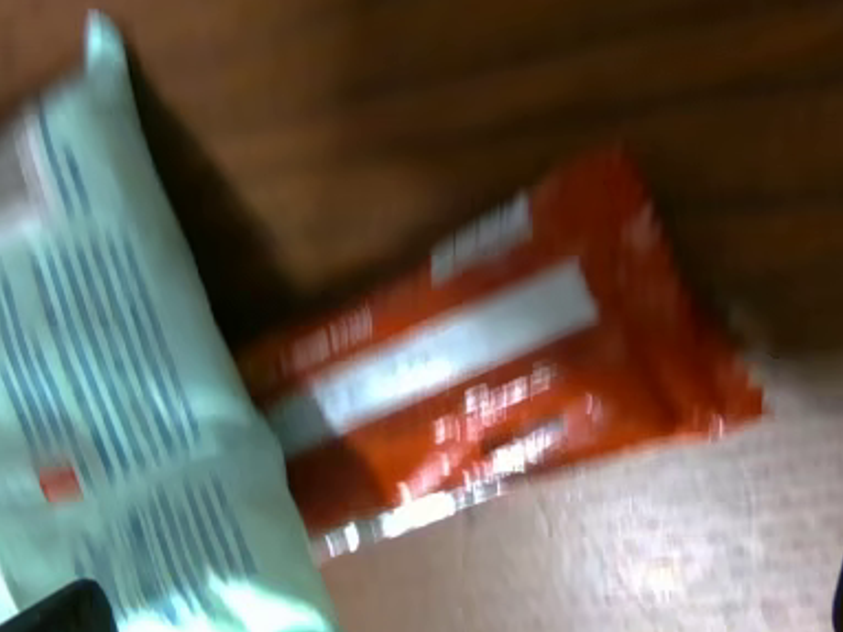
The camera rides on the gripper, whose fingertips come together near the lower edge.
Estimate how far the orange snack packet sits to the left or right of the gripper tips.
0.5 in right
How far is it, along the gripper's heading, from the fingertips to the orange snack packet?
1.3 in
